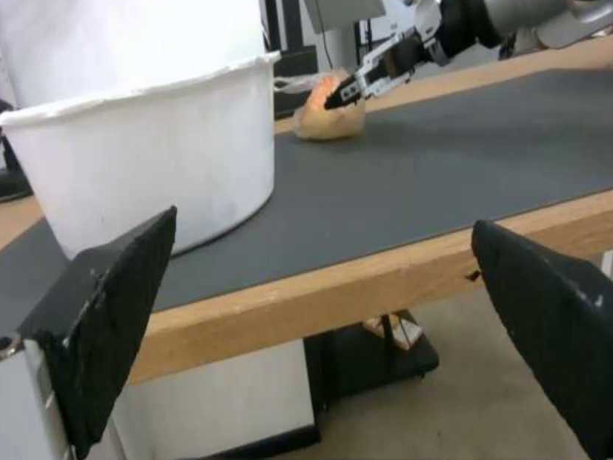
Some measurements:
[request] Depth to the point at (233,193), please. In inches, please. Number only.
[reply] 11.2
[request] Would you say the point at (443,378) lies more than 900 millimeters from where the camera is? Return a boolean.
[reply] True
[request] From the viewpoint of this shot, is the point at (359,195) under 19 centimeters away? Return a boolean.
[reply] False
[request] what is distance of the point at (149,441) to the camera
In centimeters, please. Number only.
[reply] 102.2
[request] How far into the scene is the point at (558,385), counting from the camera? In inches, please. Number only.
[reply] 3.5
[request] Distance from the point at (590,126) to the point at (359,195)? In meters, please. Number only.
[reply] 0.244
